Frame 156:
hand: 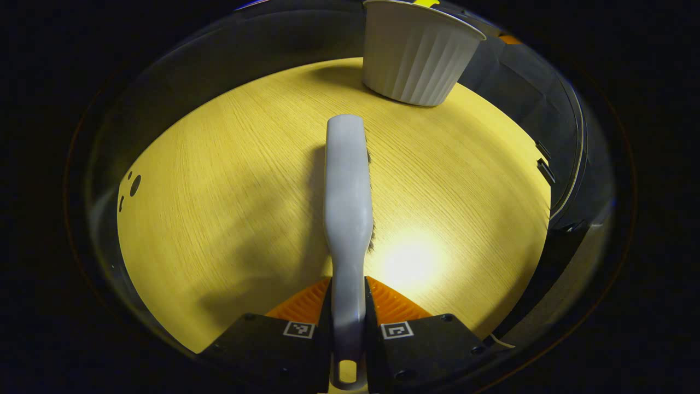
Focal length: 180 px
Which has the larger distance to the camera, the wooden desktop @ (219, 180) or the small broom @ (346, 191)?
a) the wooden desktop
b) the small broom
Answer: a)
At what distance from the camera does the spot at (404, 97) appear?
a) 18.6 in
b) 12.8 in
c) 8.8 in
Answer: c)
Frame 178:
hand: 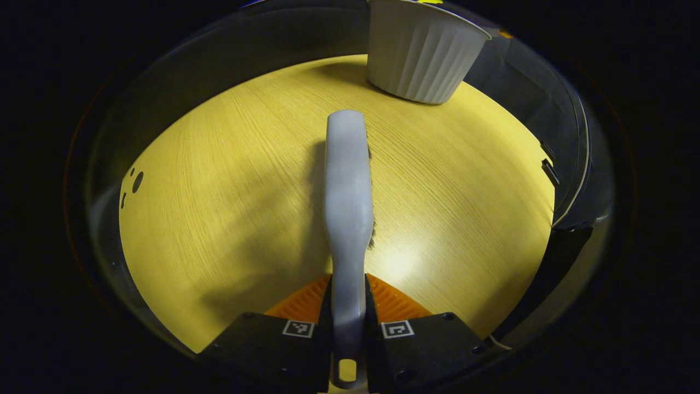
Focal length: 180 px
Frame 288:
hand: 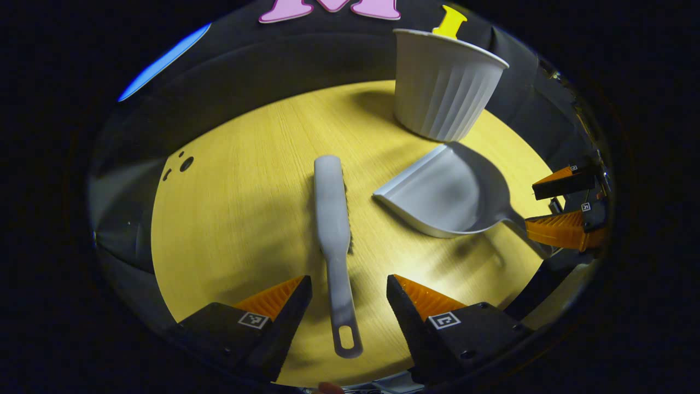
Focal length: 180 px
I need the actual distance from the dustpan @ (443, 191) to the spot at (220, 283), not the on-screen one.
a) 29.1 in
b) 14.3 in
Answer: b)
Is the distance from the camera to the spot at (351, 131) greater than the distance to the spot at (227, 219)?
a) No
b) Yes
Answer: b)
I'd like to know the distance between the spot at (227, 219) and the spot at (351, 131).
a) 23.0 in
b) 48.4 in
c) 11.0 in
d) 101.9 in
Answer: c)
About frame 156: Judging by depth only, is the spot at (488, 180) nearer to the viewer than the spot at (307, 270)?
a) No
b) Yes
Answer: a)
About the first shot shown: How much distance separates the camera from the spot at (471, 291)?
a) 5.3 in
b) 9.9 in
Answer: a)
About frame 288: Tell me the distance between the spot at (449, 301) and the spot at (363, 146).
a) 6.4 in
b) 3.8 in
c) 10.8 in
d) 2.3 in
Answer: c)
